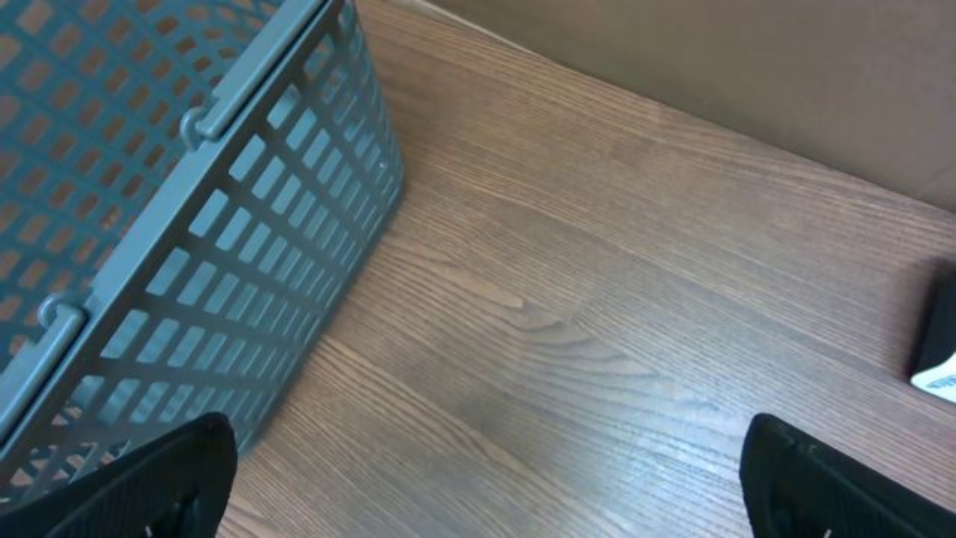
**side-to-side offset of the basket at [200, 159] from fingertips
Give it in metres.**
Roughly 0.128 metres left.

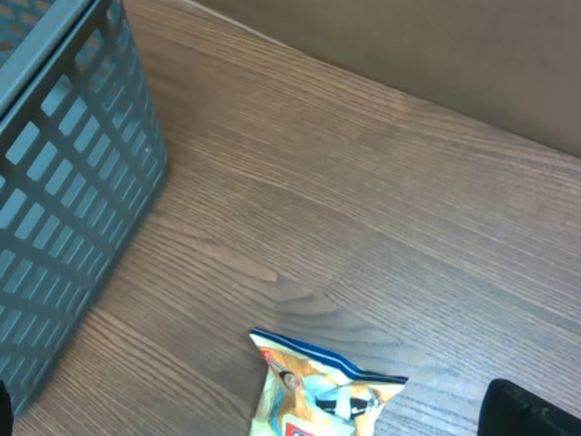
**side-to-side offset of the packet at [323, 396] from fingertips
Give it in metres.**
Roughly 0.069 metres right.

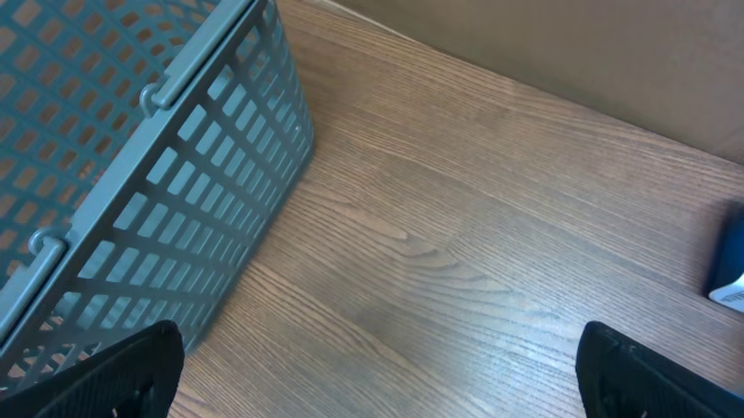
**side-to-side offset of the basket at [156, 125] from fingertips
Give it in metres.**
Roughly 0.129 metres left.

